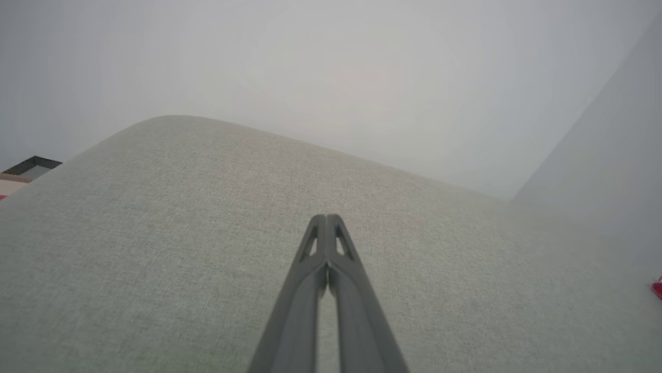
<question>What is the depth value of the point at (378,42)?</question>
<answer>52.3 centimetres</answer>
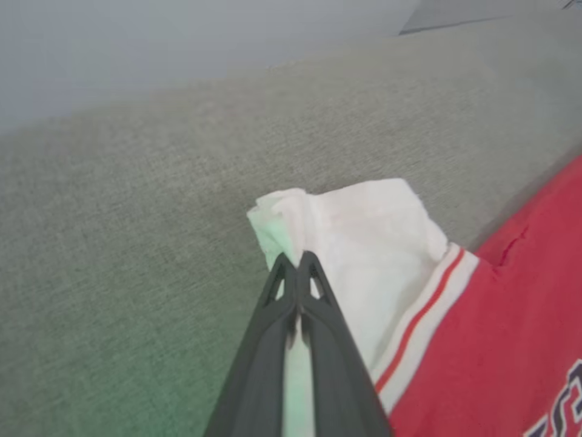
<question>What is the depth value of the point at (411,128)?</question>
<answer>20.5 centimetres</answer>
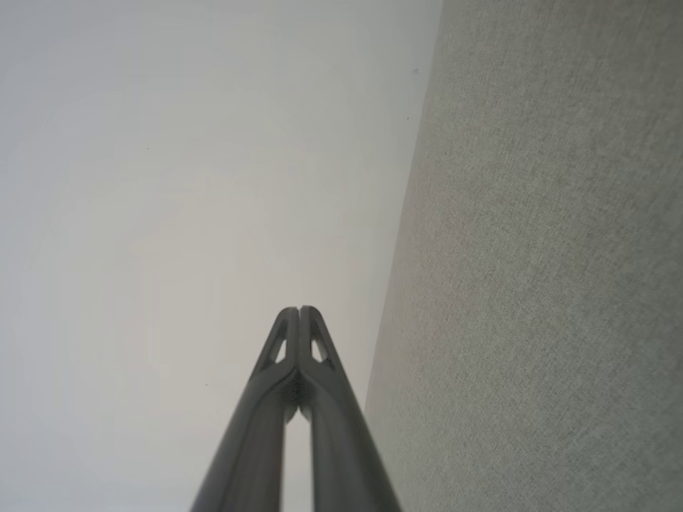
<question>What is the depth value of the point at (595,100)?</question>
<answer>15.1 centimetres</answer>
